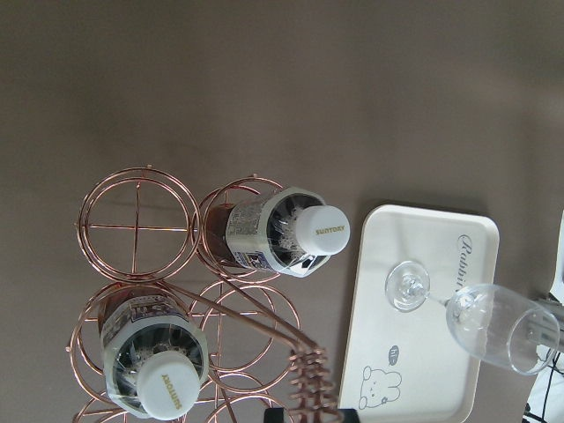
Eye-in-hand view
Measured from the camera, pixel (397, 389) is 22.5 in away.
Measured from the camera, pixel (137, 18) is 17.0 in away.
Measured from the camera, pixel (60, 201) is 16.7 in away.
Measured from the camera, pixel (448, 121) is 22.1 in away.
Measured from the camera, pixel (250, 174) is 19.0 in away.
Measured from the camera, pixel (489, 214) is 23.4 in away.
